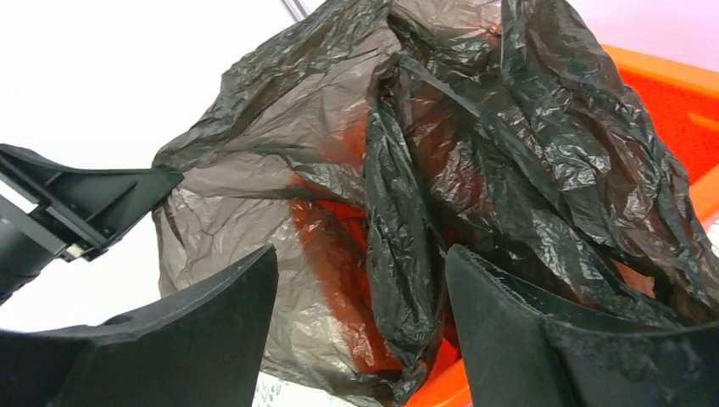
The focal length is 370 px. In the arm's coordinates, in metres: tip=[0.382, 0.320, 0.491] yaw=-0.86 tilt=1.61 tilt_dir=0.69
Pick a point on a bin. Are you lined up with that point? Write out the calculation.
Bin: pixel (677, 86)
Where the gripper would land, going straight down: (390, 282)
Offset right in the picture: about 0.184 m
Offset up in the picture: about 0.141 m
Picture right, in the arm's axes = (cos(yaw), sin(yaw)) = (cos(-0.86), sin(-0.86)) = (0.652, -0.758)
Picture up, in the arm's axes = (-sin(yaw), cos(yaw)) = (0.758, 0.652)
Move = offset right * picture right + offset up * picture up = 0.184 * (0.652, -0.758) + 0.141 * (0.758, 0.652) = (0.227, -0.048) m
Goal = tip + move = (0.382, 0.320) + (0.227, -0.048) = (0.609, 0.272) m
Length of the move = sqrt(0.227^2 + (-0.048)^2) = 0.232 m
Lined up (within 0.02 m)? 0.232 >= 0.02, so no
